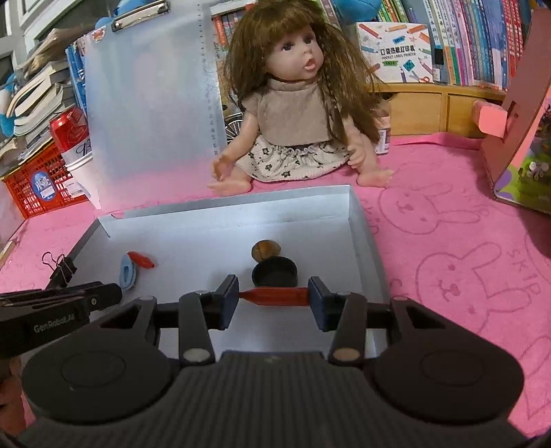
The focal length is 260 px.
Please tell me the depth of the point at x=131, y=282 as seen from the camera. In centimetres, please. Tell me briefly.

Roughly 20.9 cm from the viewpoint.

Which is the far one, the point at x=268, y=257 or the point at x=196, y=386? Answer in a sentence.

The point at x=268, y=257 is the more distant one.

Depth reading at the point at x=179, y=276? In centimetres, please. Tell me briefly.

Close to 21.3 cm.

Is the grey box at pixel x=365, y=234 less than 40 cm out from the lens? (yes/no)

yes

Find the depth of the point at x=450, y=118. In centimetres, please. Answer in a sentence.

It's roughly 31.6 cm from the lens.

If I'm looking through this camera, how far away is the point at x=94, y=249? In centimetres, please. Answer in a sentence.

It's roughly 25.9 cm from the lens.

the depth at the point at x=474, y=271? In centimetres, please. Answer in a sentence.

I'd say 15.9 cm.

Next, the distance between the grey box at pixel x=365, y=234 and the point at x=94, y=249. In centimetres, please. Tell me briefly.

Approximately 29.9 cm.

